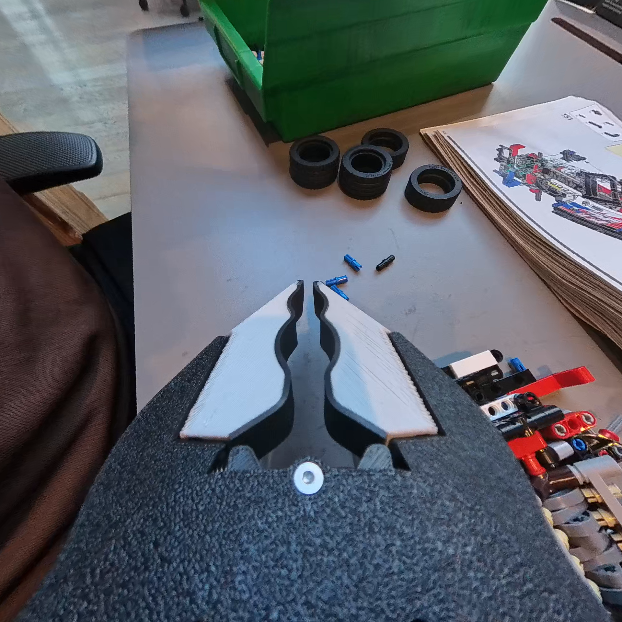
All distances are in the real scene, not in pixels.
(1) What's the distance between the point at (528,410) and the point at (206,120)?
Solution: 365 millimetres
(2) what depth is the point at (150,253) at
Solution: 204 millimetres
(3) depth of the point at (206,120)
Solution: 277 millimetres
